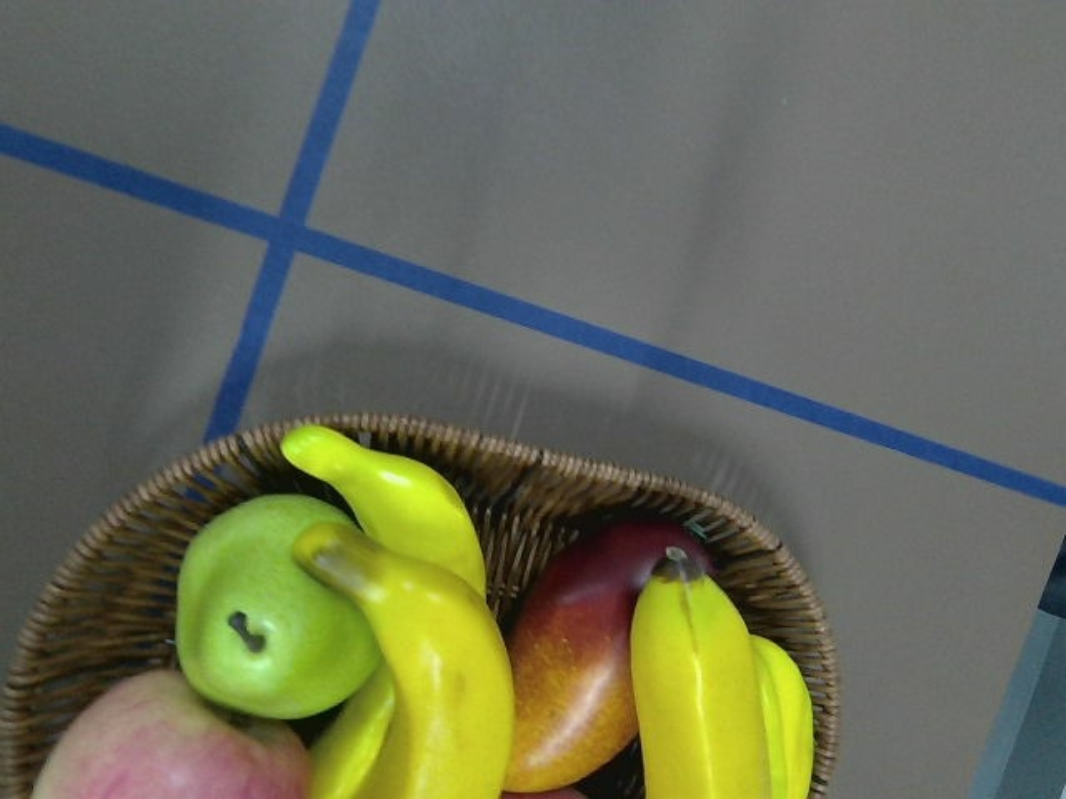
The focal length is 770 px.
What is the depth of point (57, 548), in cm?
28.7
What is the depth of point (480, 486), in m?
0.300
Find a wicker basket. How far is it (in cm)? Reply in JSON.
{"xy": [97, 628], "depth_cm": 26.8}
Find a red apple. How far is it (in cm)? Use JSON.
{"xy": [150, 739], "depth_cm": 23.2}
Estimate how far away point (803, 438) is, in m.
0.350
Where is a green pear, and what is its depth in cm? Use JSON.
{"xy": [272, 645], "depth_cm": 22.0}
